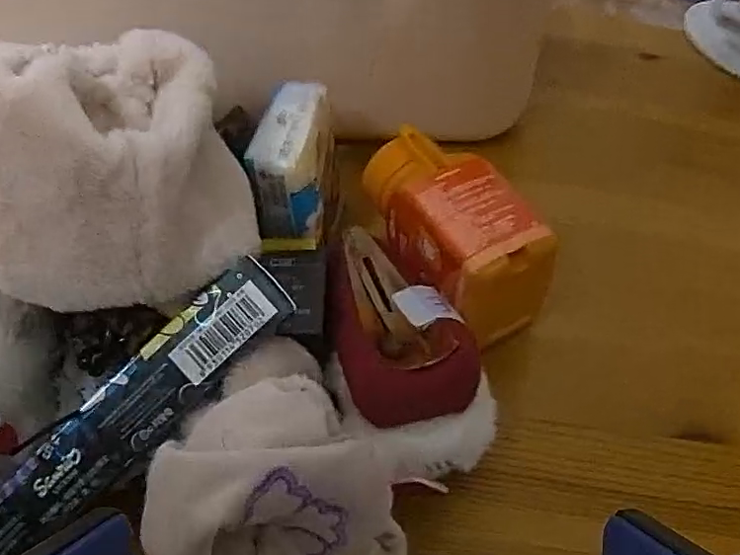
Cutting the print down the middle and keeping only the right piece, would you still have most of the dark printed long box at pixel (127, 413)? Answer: No
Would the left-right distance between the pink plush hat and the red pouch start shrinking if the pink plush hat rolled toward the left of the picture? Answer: No
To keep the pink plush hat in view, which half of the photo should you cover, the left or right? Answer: Right
